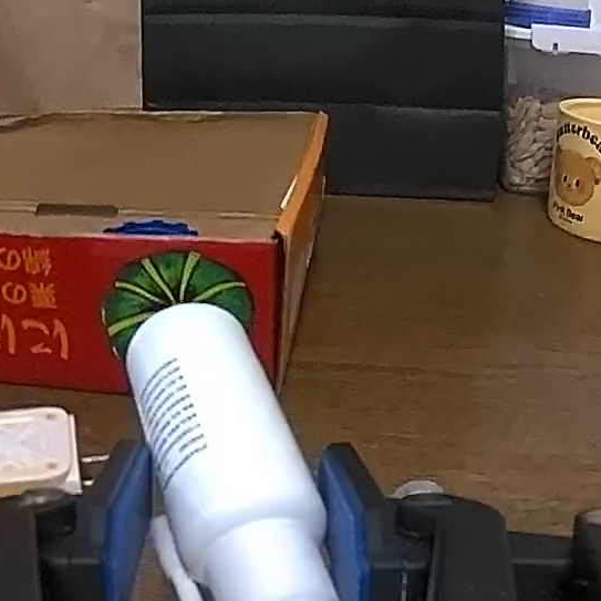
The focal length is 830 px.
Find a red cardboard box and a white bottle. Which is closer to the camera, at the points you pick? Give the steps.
Red cardboard box: at (14, 285), depth ≈ 32.0 cm
White bottle: at (236, 484), depth ≈ 12.8 cm
Depths: 12.8 < 32.0
Answer: white bottle
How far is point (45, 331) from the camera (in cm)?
32.7
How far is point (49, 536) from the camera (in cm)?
9.6
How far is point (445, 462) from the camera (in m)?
0.29
